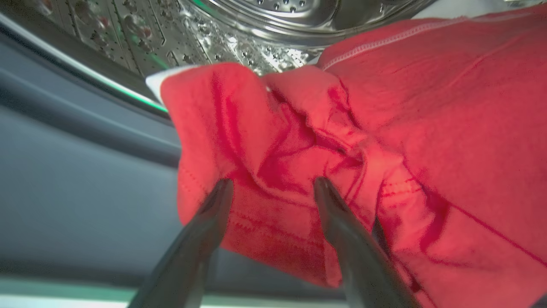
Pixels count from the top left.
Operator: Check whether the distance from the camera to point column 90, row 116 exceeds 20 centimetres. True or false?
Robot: false
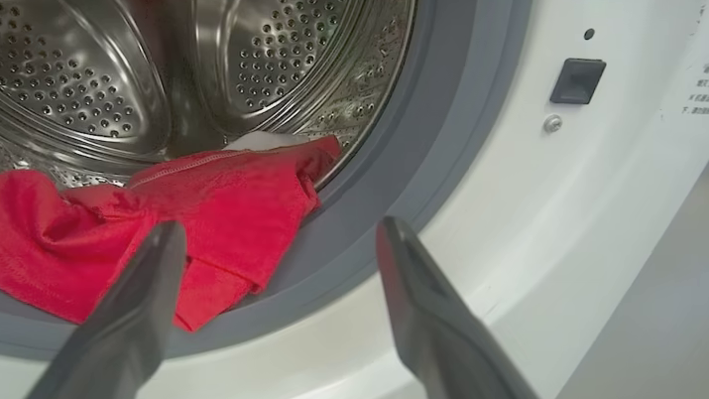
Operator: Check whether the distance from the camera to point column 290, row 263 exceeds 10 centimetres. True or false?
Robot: true
